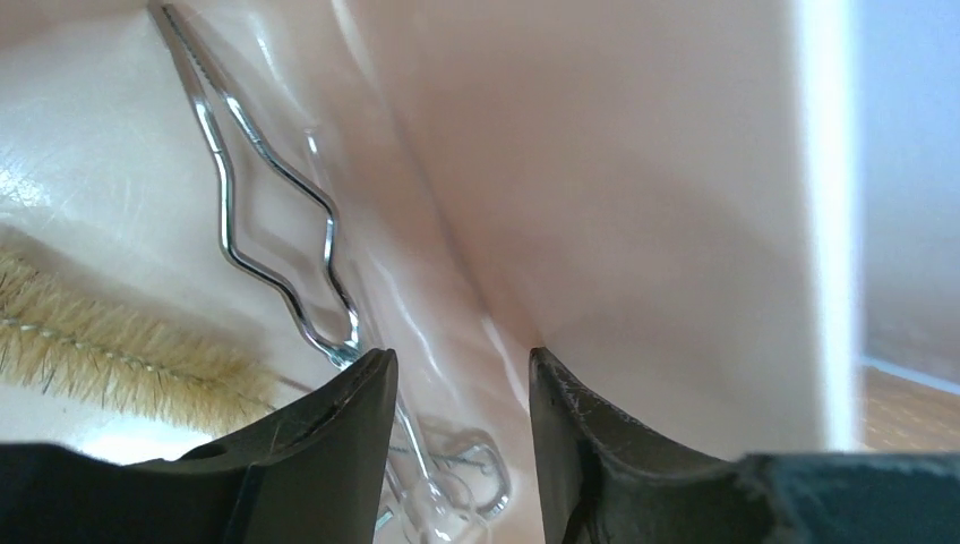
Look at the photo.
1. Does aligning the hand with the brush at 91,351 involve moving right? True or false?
False
